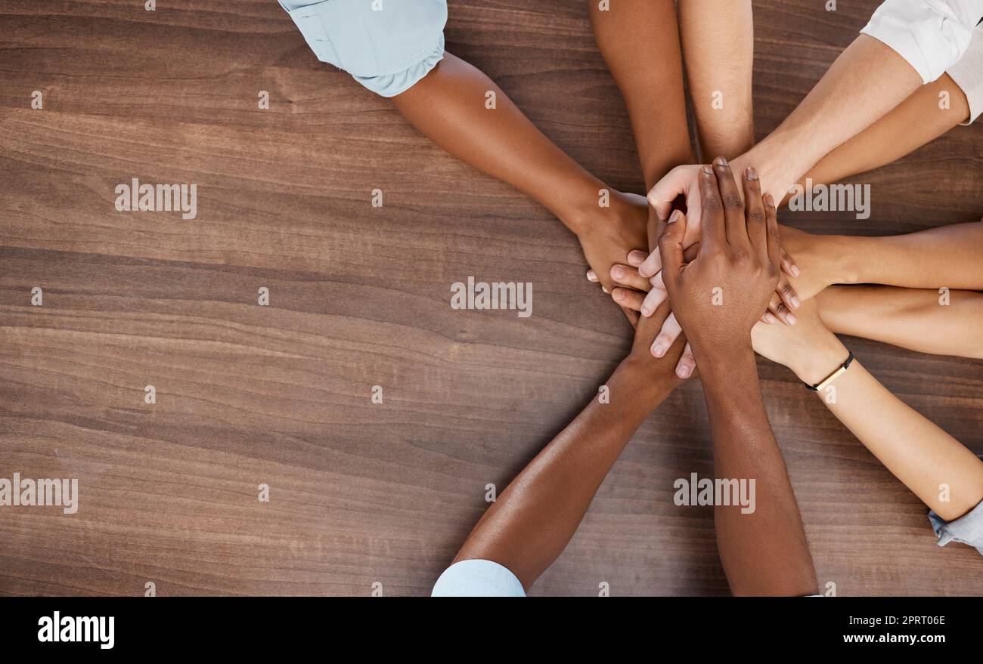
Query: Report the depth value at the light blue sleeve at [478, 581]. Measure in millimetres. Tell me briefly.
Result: The light blue sleeve at [478, 581] is at a depth of 933 mm.
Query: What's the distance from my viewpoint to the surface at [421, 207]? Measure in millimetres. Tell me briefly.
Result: The surface at [421, 207] has a depth from the camera of 1096 mm.
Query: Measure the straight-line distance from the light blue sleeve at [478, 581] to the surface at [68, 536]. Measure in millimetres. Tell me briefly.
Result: The distance from the light blue sleeve at [478, 581] to the surface at [68, 536] is 498 mm.
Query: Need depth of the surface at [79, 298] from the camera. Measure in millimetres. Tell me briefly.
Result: The distance between the lens and the surface at [79, 298] is 1070 mm.
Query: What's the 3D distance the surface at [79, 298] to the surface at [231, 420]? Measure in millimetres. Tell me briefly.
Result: The estimated distance from the surface at [231, 420] to the surface at [79, 298] is 239 mm.
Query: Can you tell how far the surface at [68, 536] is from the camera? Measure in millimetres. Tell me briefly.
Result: The surface at [68, 536] appears at a camera distance of 1041 mm.
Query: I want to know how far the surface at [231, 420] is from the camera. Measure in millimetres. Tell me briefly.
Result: The camera sees the surface at [231, 420] at a depth of 1061 mm.
